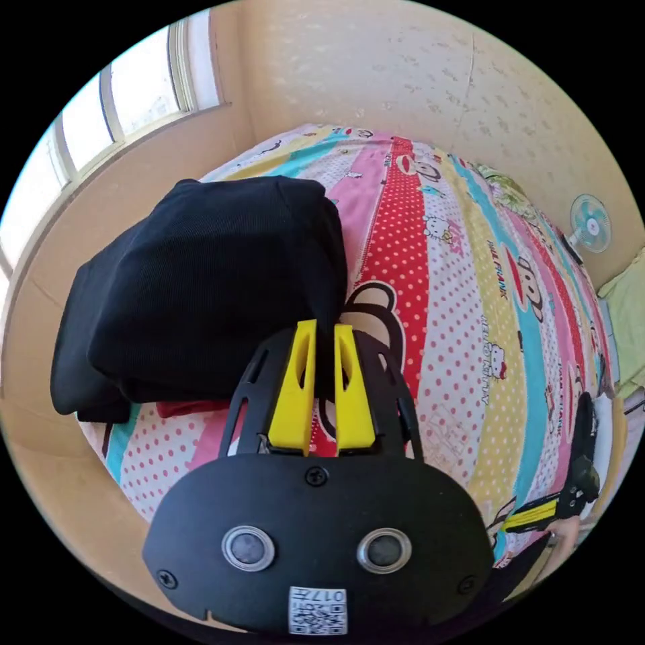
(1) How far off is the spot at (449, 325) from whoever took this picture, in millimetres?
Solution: 257 millimetres
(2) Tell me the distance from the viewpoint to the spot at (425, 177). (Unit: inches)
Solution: 18.9 inches
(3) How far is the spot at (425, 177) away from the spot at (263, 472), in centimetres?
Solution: 81.0 centimetres
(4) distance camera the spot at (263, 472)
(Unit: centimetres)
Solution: 4.6 centimetres
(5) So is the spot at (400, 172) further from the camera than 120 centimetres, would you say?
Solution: No
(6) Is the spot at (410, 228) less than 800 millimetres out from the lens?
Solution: Yes
